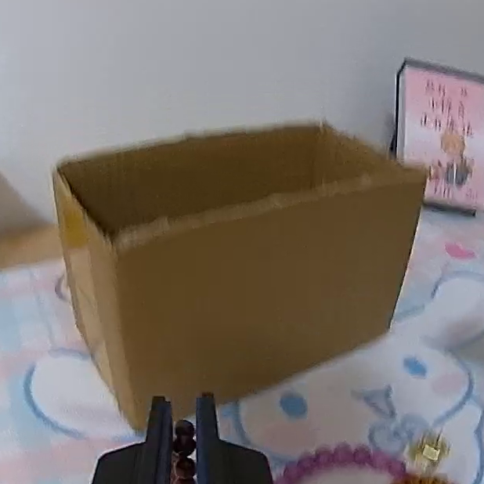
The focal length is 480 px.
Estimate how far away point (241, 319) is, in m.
0.220
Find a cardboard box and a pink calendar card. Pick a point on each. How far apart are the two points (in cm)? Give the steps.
Cardboard box: at (224, 264), depth ≈ 19.7 cm
Pink calendar card: at (441, 105), depth ≈ 43.2 cm
Difference in the image plane ≈ 31.9 cm
Depth difference = 43.2 - 19.7 = 23.5 cm
Straight-line distance = √(difference in the image plane² + depth difference²) = √(31.9² + 23.5²) = 39.6 cm
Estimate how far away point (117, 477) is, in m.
0.090
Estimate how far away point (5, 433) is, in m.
0.236
